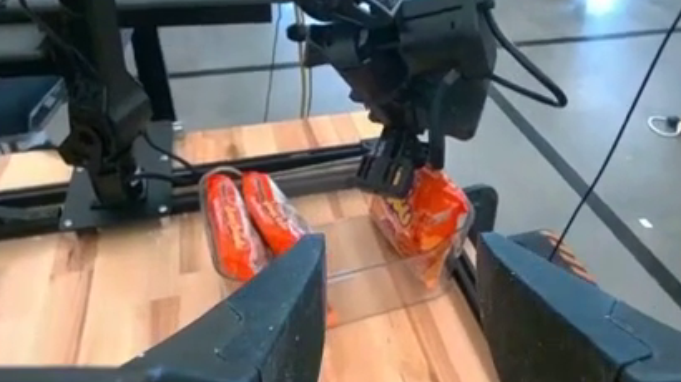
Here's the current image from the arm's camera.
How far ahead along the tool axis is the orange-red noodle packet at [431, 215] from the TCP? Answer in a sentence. Along the tool axis, the orange-red noodle packet at [431, 215] sits beyond the tool tip by 39.8 cm.
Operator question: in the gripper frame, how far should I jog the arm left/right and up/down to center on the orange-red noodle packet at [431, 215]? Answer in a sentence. The sideways and vertical offset from the gripper's axis to the orange-red noodle packet at [431, 215] is 6.6 cm right and 18.8 cm down.
